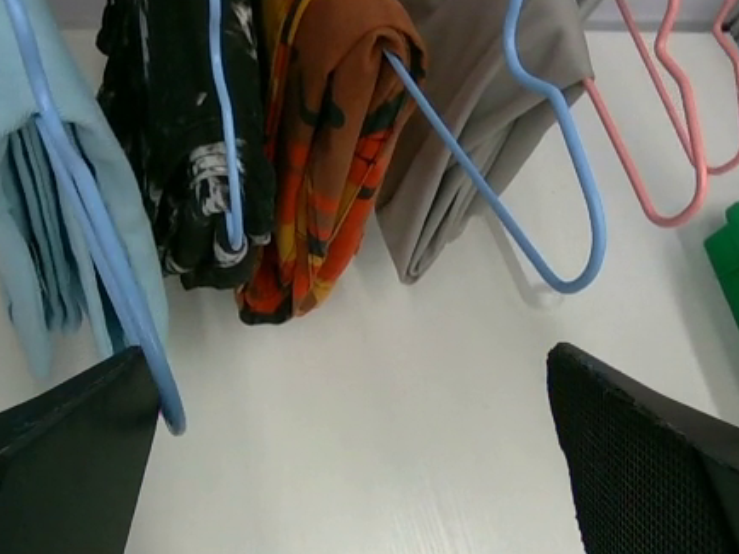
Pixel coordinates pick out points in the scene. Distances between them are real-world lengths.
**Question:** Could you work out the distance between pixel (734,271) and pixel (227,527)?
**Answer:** About 554 mm

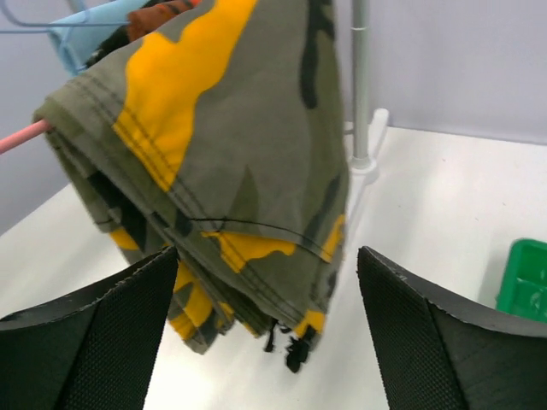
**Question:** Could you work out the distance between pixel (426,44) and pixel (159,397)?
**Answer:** About 679 mm

